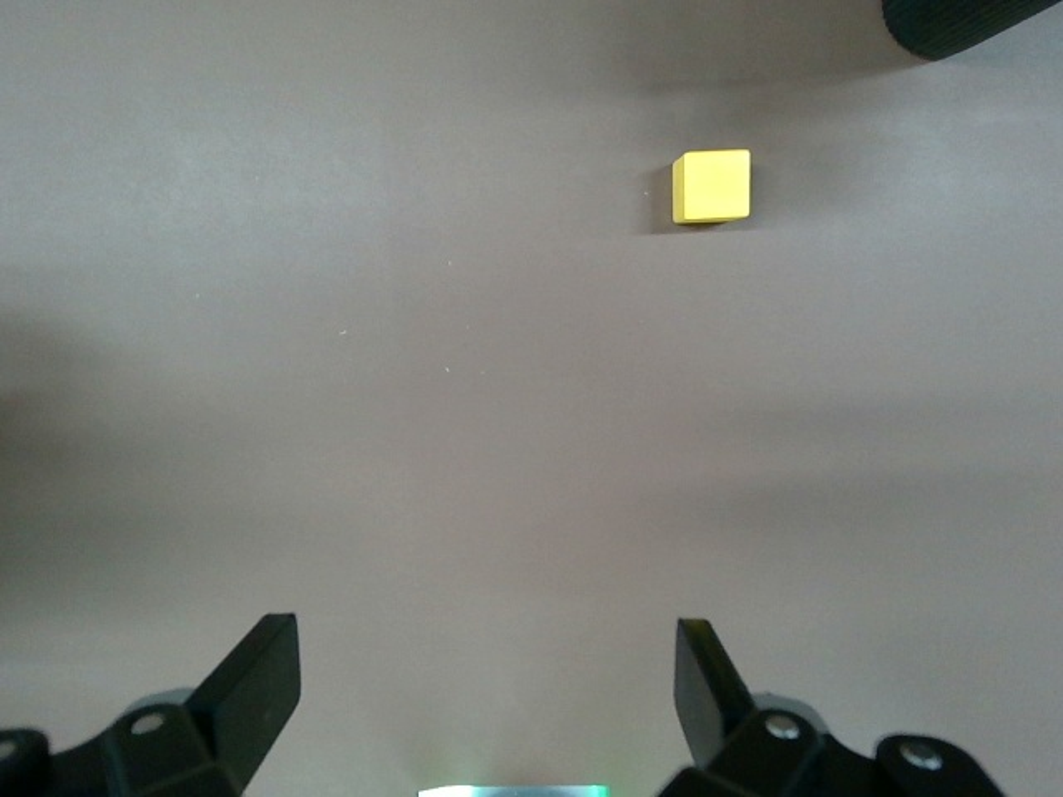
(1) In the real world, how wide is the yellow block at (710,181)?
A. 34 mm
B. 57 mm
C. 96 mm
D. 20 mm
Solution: B
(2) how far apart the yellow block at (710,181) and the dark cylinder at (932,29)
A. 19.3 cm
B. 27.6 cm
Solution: A
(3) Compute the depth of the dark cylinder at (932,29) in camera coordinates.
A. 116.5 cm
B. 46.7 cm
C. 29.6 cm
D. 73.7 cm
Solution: B
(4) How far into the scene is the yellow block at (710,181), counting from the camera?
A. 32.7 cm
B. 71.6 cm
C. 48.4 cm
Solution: C
